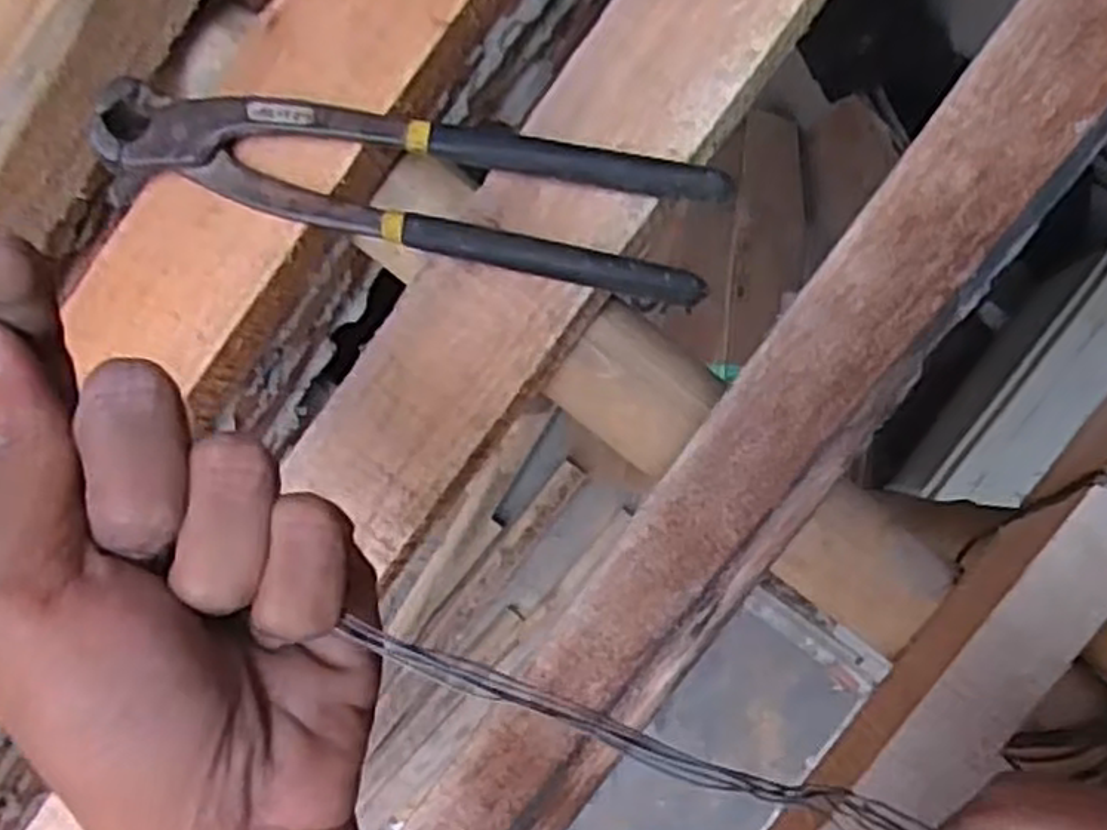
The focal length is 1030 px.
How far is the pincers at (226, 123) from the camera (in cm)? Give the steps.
Edges: (115, 82), (726, 200)
Real size ≈ 22.2 cm
Apparent size = √((726 - 115)² + (200 - 82)²) = 622 px
Distance = focal length · real size / apparent size = 1030 · 22.2 / 622 = 36.8 cm
